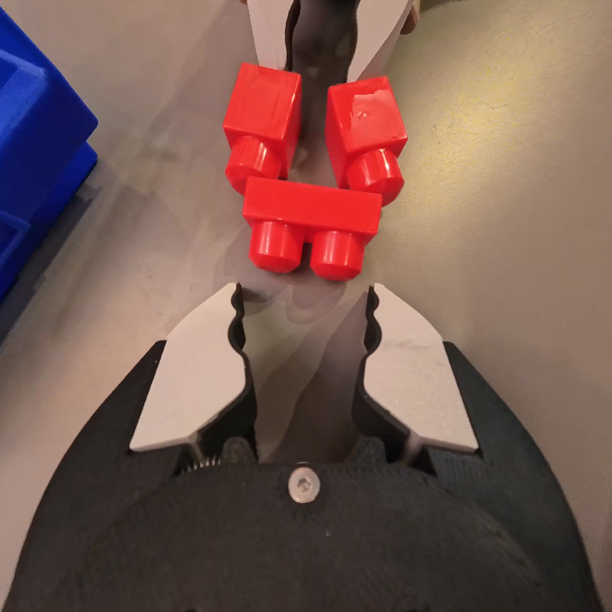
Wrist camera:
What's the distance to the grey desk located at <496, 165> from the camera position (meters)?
0.158 m

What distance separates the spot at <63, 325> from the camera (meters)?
0.140 m

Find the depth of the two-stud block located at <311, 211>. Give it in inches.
4.6 in

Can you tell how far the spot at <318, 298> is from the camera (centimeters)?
14.4 cm

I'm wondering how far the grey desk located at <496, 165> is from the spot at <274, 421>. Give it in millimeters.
200 mm

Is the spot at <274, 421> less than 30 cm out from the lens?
Yes

